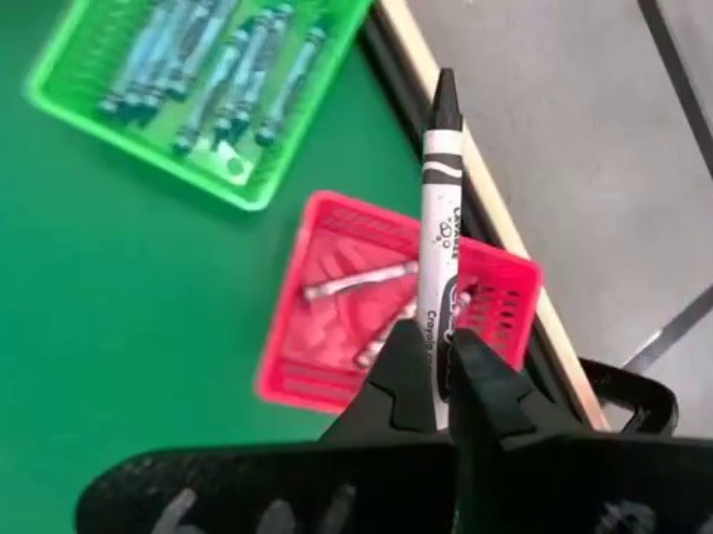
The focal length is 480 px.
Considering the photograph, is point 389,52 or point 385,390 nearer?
point 385,390

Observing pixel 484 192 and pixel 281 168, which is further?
pixel 484 192

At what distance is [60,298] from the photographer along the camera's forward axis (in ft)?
0.879

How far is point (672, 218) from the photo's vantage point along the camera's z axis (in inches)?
39.64

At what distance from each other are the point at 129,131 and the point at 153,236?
5.8cm

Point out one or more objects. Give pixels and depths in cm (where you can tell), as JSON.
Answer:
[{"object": "pink tray", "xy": [386, 318]}, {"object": "black crayon", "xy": [438, 195], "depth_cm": 9.9}]

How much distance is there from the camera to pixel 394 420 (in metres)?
0.064

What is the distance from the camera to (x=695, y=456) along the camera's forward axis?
35mm

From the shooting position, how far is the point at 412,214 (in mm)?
321

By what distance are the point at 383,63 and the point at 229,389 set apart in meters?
0.224

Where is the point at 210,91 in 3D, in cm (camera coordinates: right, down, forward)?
(-8.2, -9.9, 27.7)

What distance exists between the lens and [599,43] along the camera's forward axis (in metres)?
0.983

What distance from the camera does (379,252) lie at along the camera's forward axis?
11.42 inches

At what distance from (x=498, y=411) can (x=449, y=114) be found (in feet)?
0.205

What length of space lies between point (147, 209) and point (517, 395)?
0.258 metres

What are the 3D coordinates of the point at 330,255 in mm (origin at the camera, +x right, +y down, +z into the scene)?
(-15, -7, 285)

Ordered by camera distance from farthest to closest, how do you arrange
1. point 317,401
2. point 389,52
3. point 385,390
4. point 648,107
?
1. point 648,107
2. point 389,52
3. point 317,401
4. point 385,390

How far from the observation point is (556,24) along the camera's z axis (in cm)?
95.7
